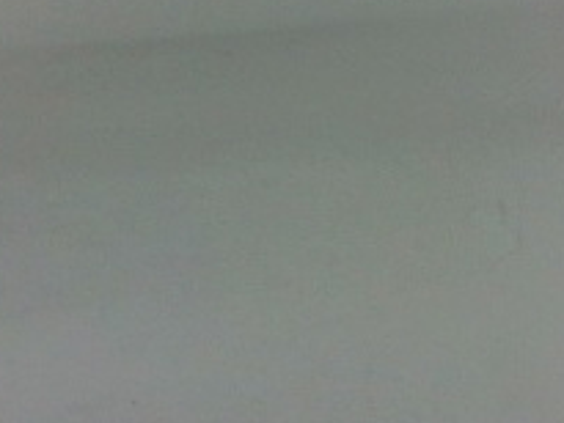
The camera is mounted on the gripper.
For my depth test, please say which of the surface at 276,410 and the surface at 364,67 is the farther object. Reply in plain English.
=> Seen from the camera, of the surface at 276,410 and the surface at 364,67 the further one is the surface at 364,67.
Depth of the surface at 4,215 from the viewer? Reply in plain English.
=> From the lens, the surface at 4,215 is about 46 centimeters away.
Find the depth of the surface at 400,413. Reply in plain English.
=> In this image, the depth of the surface at 400,413 is roughly 36 centimeters.
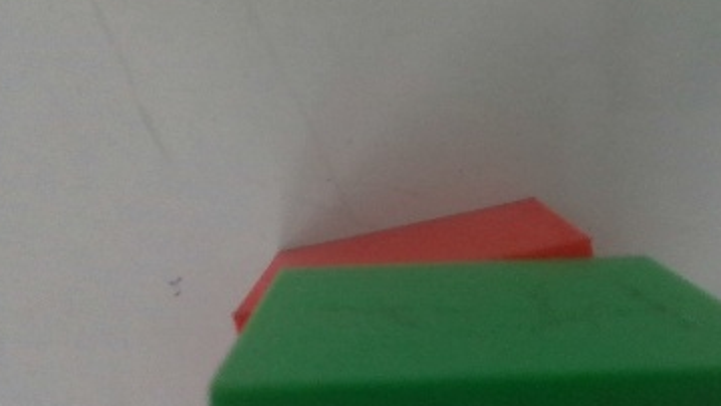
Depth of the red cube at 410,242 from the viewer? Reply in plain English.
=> From the lens, the red cube at 410,242 is about 17 centimeters away.
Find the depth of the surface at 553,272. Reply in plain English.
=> In this image, the depth of the surface at 553,272 is roughly 14 centimeters.
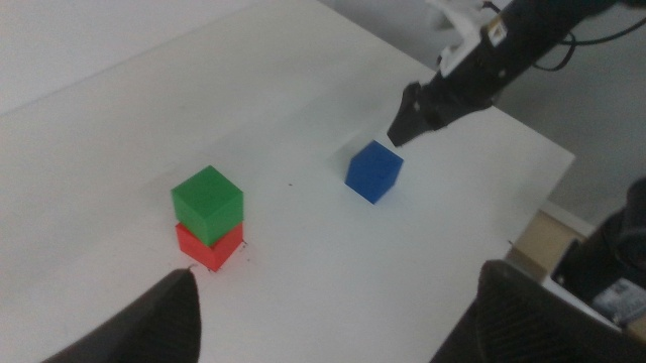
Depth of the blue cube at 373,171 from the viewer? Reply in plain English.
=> From the lens, the blue cube at 373,171 is about 57 centimeters away.
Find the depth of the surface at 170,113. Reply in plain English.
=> In this image, the depth of the surface at 170,113 is roughly 66 centimeters.
